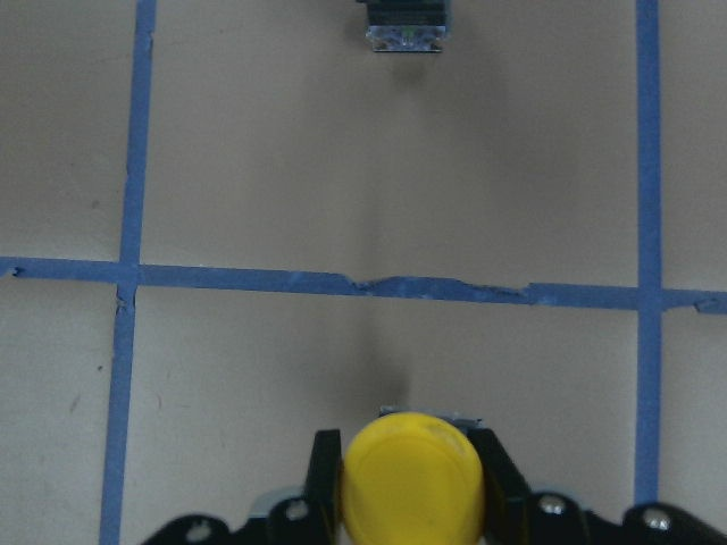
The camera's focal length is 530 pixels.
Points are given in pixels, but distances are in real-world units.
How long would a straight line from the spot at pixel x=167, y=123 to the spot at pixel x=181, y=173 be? About 26 millimetres
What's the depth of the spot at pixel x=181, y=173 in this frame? About 252 millimetres
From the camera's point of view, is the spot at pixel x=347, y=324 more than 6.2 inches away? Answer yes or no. Yes
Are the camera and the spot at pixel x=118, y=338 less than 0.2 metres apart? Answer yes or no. No
